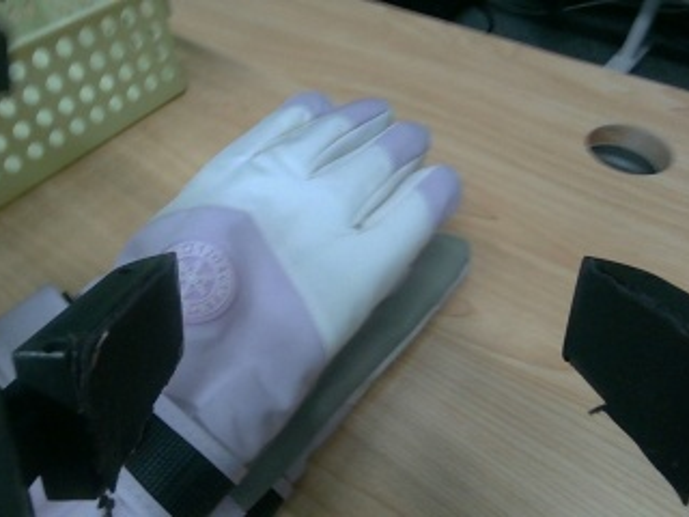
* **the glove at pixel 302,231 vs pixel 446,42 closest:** glove at pixel 302,231
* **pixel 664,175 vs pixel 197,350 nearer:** pixel 197,350
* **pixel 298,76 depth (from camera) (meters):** 0.361
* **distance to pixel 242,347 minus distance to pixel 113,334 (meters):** 0.084
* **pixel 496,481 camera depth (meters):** 0.183
